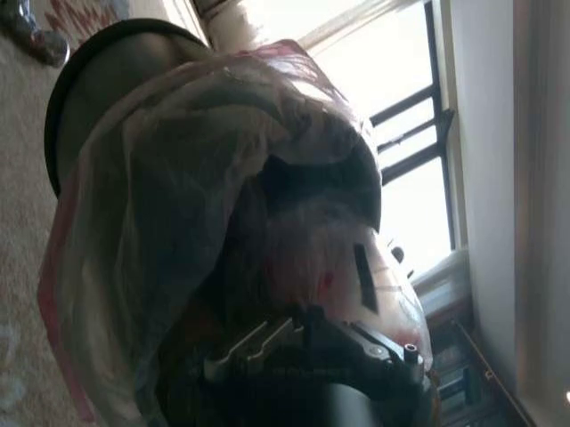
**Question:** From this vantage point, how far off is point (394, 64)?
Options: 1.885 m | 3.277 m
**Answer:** 3.277 m

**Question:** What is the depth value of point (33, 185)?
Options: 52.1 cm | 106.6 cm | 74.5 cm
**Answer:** 52.1 cm

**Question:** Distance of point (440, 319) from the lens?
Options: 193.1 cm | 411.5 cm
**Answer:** 411.5 cm

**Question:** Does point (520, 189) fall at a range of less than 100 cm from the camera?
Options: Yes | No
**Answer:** No

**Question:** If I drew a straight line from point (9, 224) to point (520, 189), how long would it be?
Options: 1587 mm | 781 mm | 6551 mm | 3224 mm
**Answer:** 3224 mm

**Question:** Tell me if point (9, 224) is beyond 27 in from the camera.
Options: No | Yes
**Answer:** No

